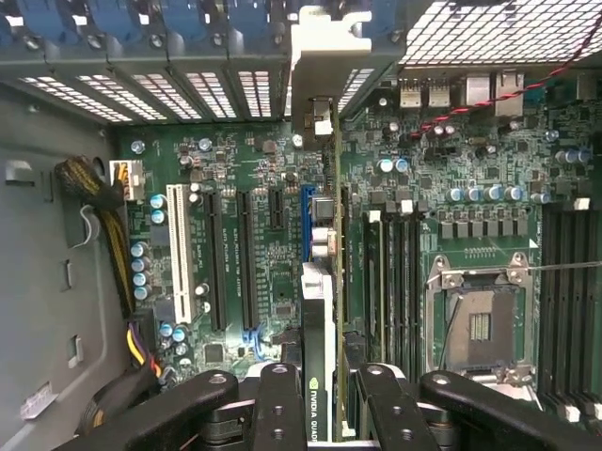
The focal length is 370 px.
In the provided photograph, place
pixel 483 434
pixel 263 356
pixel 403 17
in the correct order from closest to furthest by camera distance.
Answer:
pixel 483 434, pixel 403 17, pixel 263 356

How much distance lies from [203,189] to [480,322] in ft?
0.679

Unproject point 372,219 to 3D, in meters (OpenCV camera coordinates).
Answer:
(0.044, -0.007, 0.224)

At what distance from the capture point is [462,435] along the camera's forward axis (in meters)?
0.094

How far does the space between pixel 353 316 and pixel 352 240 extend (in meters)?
0.051

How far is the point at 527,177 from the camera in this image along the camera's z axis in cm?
24.8

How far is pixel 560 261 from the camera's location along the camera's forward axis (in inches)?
9.84

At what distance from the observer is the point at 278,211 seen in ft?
0.761

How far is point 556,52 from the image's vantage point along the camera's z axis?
0.618ft

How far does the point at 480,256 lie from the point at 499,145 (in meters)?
0.076

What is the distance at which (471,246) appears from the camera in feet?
0.819

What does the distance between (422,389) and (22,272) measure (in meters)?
0.155

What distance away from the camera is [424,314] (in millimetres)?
251

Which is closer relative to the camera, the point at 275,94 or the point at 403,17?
the point at 403,17

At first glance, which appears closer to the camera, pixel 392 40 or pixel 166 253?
pixel 392 40

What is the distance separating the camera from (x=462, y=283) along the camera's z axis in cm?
25.0

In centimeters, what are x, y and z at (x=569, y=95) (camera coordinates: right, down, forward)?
(16.7, -8.4, 22.8)

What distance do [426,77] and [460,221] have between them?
95 mm

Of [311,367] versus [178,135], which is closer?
[311,367]

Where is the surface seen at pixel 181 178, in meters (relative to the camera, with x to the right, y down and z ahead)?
(-0.075, -0.033, 0.234)

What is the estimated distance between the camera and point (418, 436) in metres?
0.075

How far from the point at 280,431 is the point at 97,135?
0.658ft

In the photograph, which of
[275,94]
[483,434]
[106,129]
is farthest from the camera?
[106,129]
